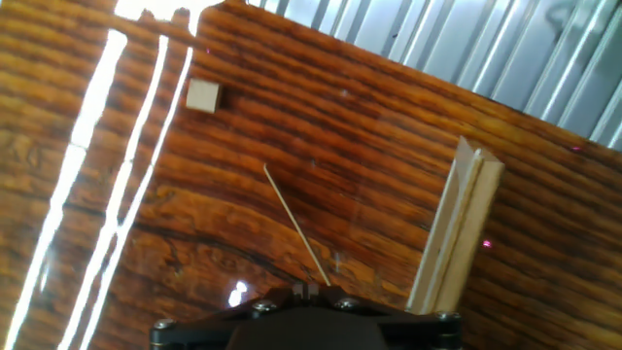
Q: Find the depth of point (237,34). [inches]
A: That's 18.7 inches.
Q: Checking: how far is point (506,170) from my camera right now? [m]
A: About 0.486 metres from the camera.
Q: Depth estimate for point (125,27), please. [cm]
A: 48.0 centimetres, roughly.
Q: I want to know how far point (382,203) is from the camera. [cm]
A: Approximately 50.2 centimetres.
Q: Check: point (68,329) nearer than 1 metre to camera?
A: Yes
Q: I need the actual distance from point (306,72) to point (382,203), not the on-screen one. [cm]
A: Somewhere around 17.0 centimetres.
